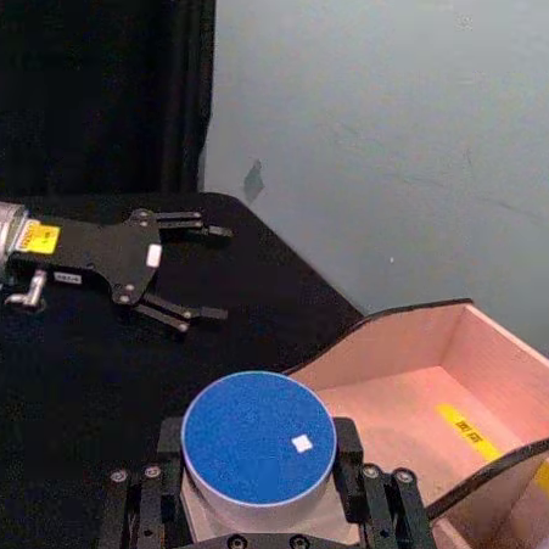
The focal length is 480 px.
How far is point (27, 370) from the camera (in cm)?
41.7
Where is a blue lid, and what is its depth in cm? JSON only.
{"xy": [258, 433], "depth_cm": 14.5}
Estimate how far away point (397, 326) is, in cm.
31.0
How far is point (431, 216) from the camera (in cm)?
46.1
